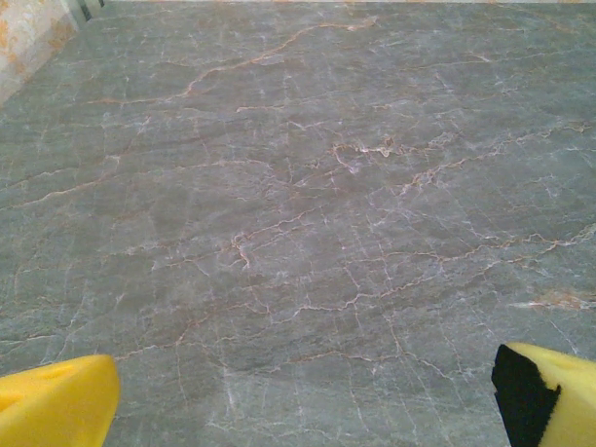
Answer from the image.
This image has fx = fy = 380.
Prompt: which of point (227,434) and point (311,233) does the camera see from farther away
[A] point (311,233)
[B] point (227,434)
Response: A

